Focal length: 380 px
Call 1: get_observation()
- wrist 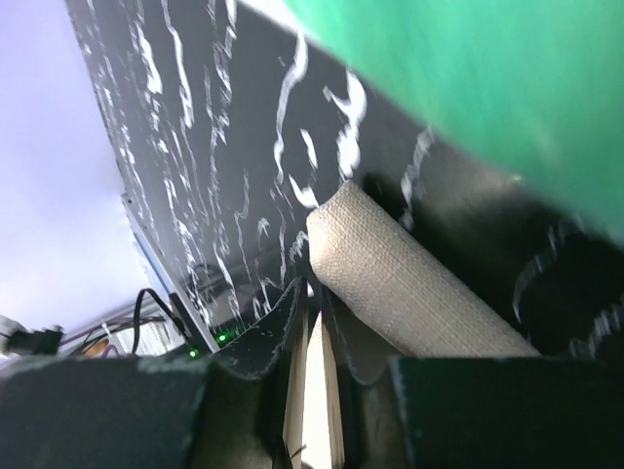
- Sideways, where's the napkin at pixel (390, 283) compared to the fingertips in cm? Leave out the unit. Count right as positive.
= 2.1
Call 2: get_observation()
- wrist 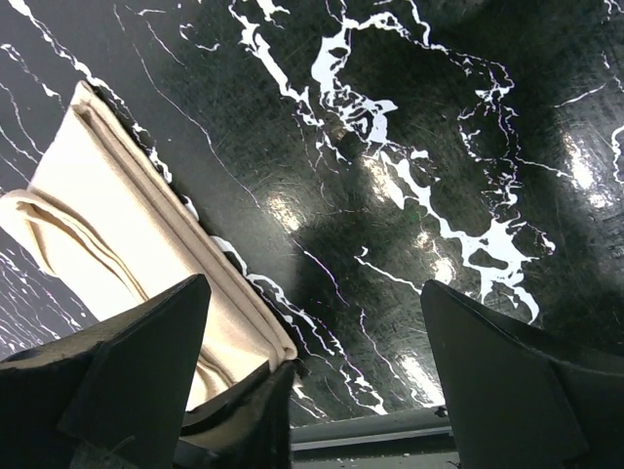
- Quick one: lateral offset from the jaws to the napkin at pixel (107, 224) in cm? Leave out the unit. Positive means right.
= -15.5
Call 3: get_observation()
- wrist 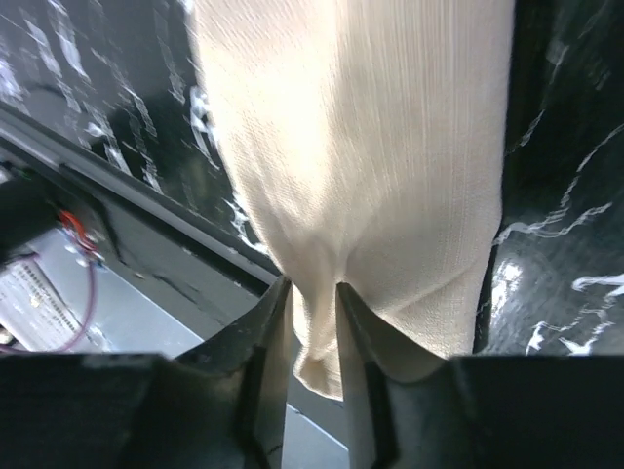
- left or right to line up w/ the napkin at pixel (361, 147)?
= right
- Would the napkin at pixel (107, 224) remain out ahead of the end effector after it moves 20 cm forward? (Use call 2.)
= no
